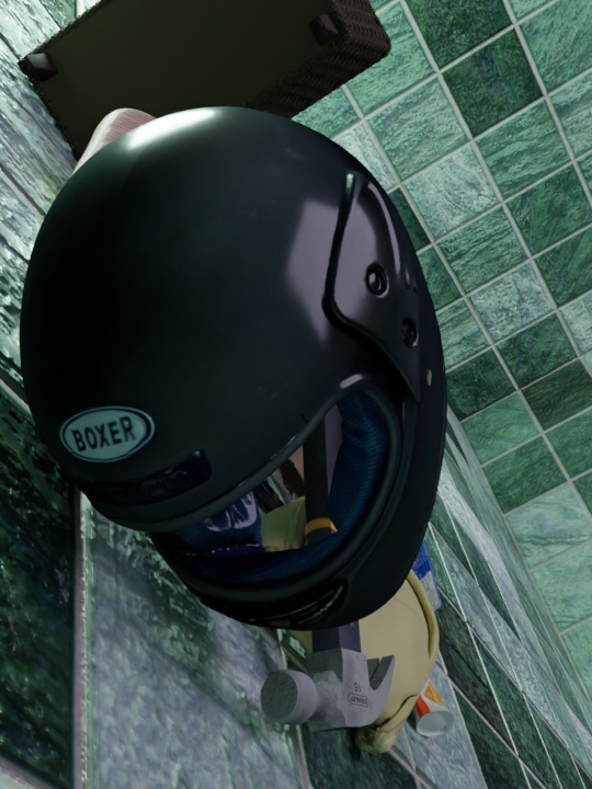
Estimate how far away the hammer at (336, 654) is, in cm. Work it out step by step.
Opposite edges: (350, 406), (348, 729)
Physical span across the line of sight ≈ 24.7 cm
Span in pixels = √((350 - 348)² + (729 - 406)²) = 323 px
Focal length ≈ 1010 px
Distance = focal length × physical span / span in pixels = 1010 × 24.7 / 323 = 77.2 cm
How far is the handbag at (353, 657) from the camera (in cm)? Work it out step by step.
Opposite edges: (297, 498), (297, 725)
Physical span across the line of sight ≈ 19.3 cm
Span in pixels = 725 - 498 = 227 px
Distance = focal length × physical span / span in pixels = 1010 × 19.3 / 227 = 85.9 cm
